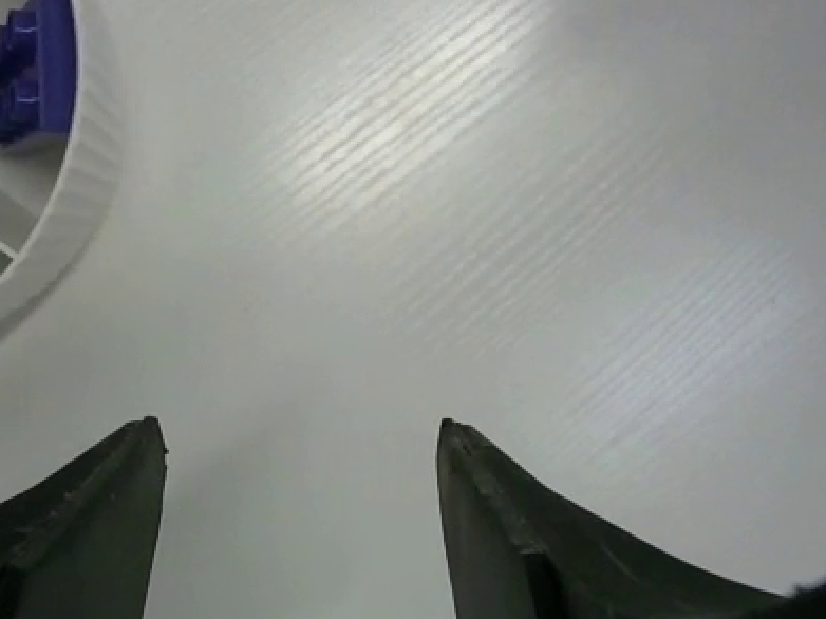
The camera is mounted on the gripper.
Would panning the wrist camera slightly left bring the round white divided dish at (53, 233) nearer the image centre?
yes
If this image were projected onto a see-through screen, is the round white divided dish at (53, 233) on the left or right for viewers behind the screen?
right
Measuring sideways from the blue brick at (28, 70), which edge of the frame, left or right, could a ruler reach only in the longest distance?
right
